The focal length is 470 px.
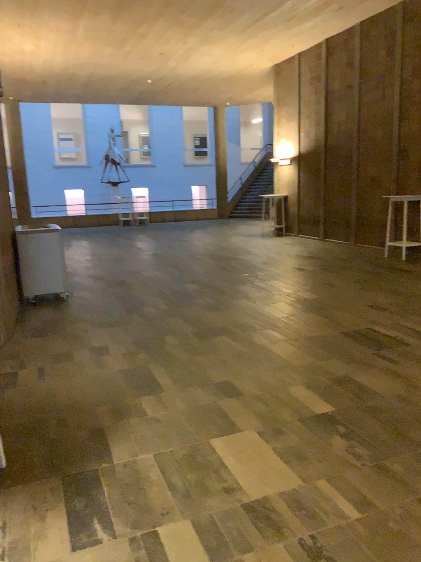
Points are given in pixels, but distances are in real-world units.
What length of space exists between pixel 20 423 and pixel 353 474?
211 centimetres

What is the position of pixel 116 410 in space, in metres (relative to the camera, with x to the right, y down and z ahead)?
(-0.65, 0.94, 3.23)

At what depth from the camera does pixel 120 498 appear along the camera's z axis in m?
2.32

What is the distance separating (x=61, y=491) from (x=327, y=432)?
1.56m

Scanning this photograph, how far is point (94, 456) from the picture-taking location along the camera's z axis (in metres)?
2.69

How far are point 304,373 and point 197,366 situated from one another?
89 centimetres

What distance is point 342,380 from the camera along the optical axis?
3625 mm

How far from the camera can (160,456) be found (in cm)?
267

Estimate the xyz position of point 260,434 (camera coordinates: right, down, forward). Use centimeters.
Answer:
(32, 98, 286)

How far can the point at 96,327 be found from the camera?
16.2 feet

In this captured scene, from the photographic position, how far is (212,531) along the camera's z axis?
2.06 metres

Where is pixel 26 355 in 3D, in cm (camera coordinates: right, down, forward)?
(-169, 74, 430)

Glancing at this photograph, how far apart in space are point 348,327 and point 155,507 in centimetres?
322

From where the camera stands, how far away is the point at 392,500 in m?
2.25

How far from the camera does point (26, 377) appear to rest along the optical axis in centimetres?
383

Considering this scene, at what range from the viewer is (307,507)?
87.1 inches
